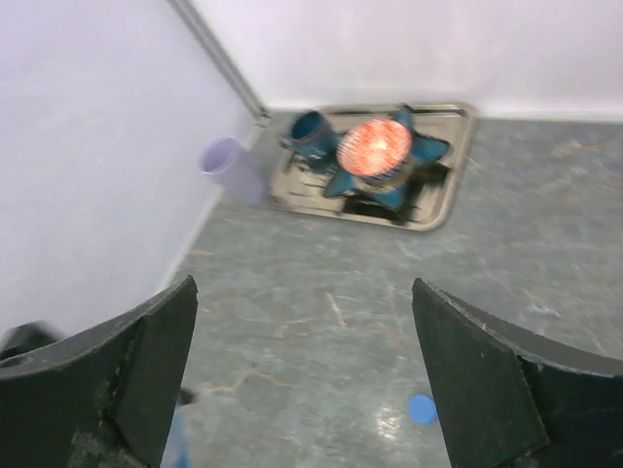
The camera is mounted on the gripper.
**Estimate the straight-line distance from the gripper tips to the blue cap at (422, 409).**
38.5 cm

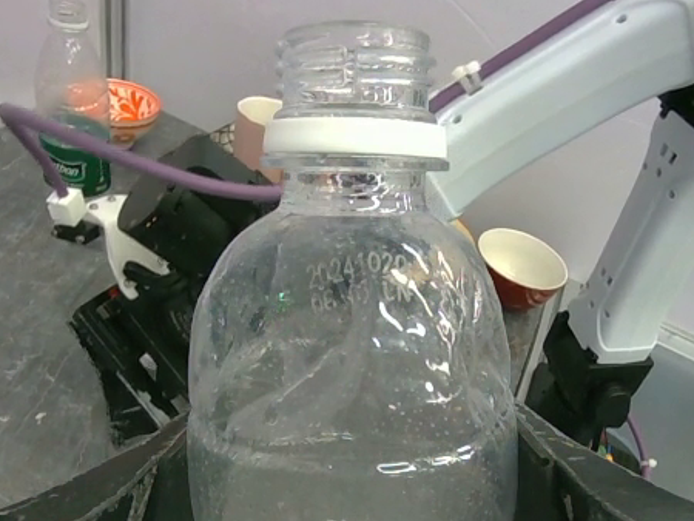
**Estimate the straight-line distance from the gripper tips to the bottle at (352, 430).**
6.4 cm

